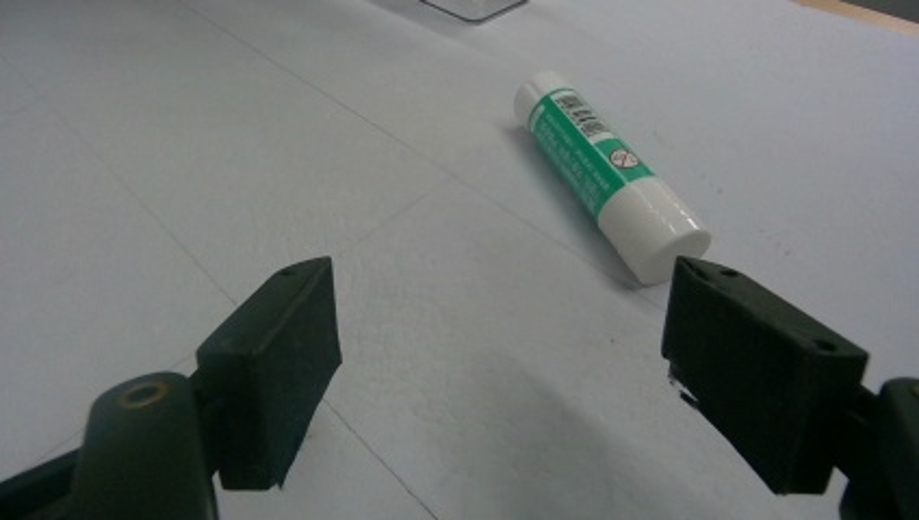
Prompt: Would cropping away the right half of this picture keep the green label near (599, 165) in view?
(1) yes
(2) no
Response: 2

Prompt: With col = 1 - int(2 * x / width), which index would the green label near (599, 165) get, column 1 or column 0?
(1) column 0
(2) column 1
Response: 1

